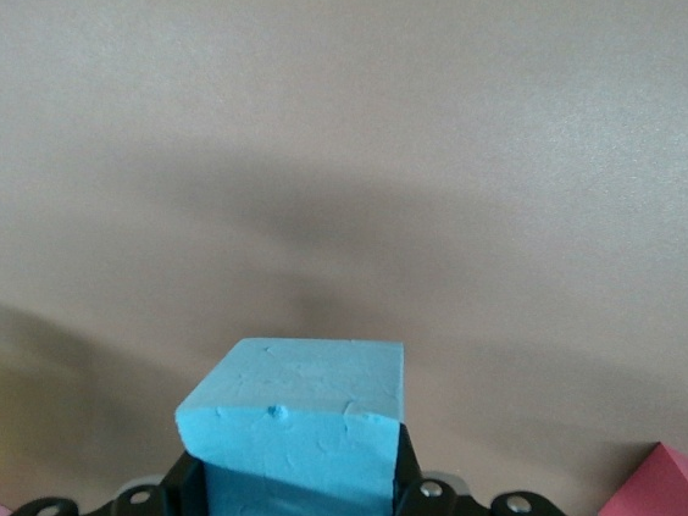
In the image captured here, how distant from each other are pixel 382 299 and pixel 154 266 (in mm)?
162

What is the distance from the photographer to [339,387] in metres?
0.13

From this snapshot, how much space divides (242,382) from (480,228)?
0.18 metres

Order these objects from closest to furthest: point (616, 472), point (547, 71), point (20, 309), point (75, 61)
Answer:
point (547, 71) → point (616, 472) → point (75, 61) → point (20, 309)

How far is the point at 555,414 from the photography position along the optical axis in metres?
0.28

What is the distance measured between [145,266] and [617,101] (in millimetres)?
306

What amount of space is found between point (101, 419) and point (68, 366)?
0.05m

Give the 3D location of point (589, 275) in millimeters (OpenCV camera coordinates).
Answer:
(136, 10, 263)

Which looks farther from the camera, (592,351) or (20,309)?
(20,309)

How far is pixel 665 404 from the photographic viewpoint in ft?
0.87

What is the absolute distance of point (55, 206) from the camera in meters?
0.34

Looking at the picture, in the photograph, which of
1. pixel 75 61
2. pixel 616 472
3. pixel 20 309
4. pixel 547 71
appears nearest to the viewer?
pixel 547 71

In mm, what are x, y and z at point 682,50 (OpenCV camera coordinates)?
(167, -102, 237)

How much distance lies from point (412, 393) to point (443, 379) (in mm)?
21

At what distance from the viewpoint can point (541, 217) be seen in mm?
264

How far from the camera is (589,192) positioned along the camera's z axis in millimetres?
256

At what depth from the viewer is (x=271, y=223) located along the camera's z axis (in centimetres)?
30.2

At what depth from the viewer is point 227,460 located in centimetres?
12.2

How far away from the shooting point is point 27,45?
1.066 ft

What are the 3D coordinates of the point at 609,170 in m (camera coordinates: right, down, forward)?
(0.140, -0.046, 0.252)

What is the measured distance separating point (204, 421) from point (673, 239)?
0.828 ft

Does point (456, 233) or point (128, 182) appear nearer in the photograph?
point (456, 233)

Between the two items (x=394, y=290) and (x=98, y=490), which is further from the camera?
(x=98, y=490)
